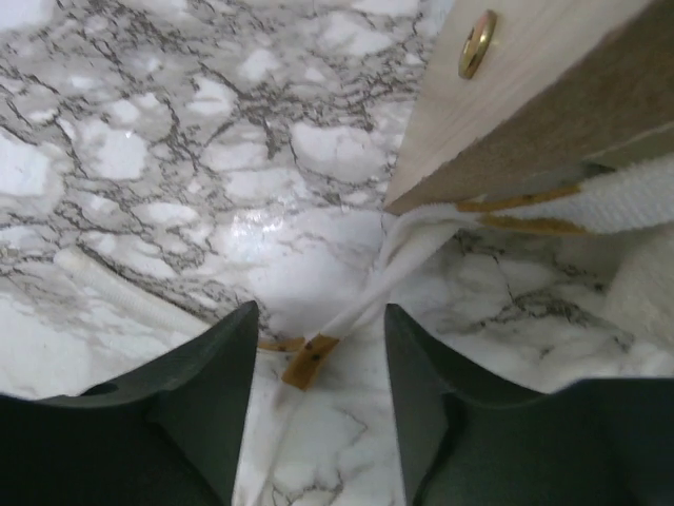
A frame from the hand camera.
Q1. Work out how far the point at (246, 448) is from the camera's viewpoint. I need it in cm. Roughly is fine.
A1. 18 cm, roughly.

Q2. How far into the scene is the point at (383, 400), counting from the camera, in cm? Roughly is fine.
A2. About 18 cm from the camera.

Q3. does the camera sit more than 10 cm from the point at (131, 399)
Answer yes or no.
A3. No

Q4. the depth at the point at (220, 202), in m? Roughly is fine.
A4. About 0.17 m.

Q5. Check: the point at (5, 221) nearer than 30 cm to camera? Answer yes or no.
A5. Yes

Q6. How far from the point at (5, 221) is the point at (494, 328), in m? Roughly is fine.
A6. roughly 0.21 m

